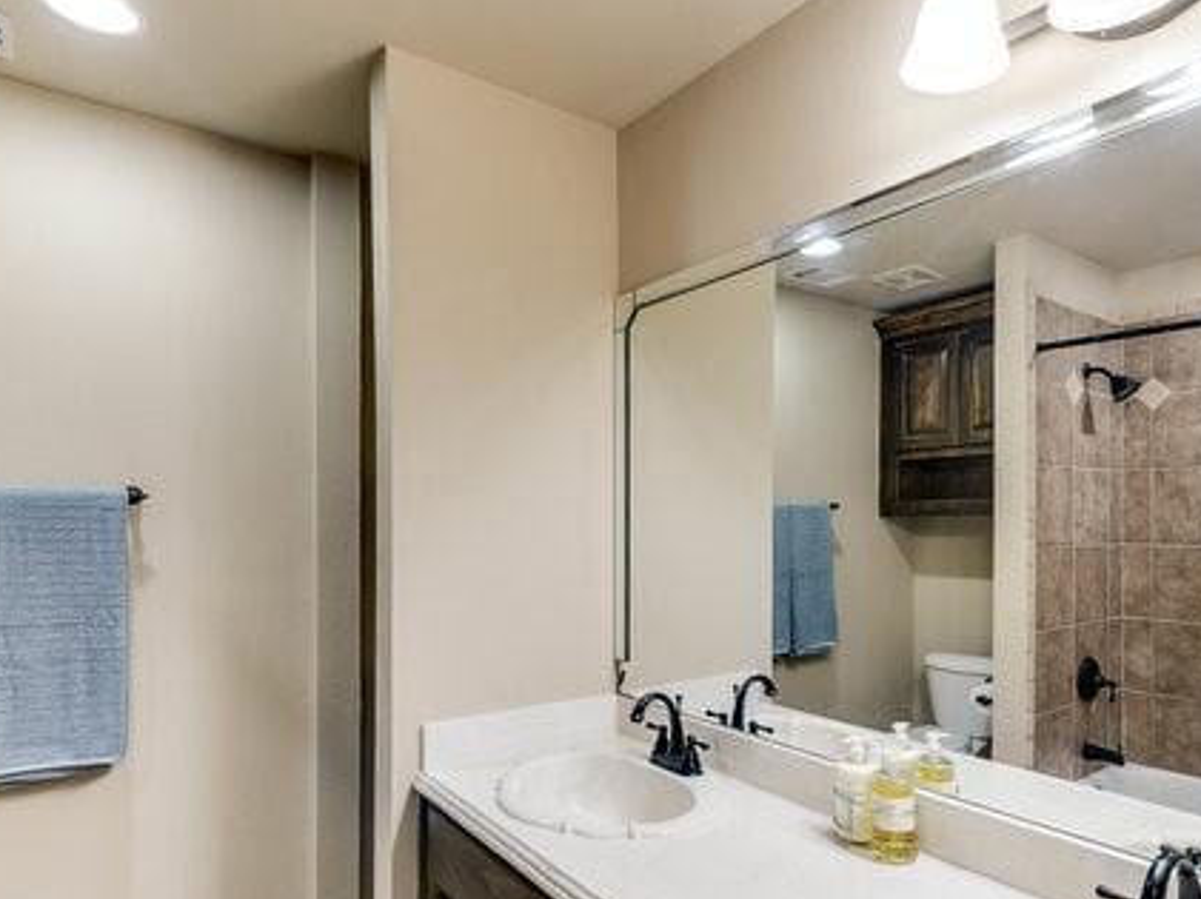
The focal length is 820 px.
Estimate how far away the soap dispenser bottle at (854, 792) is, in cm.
138.5
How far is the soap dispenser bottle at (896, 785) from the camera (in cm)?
132.1
